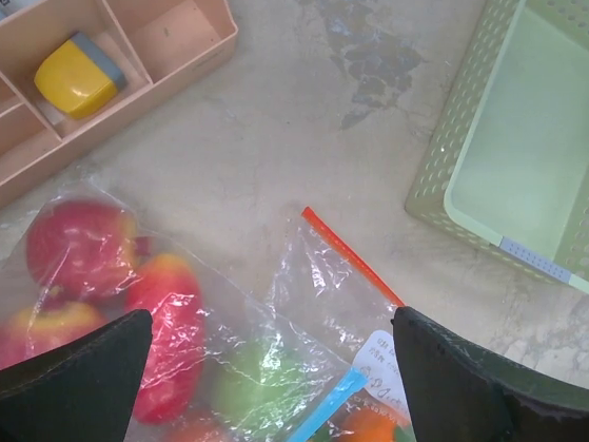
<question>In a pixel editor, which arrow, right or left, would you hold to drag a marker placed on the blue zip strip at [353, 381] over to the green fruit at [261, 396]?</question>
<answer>Left</answer>
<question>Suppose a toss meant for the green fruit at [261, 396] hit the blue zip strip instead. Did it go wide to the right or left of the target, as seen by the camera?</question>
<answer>Right</answer>
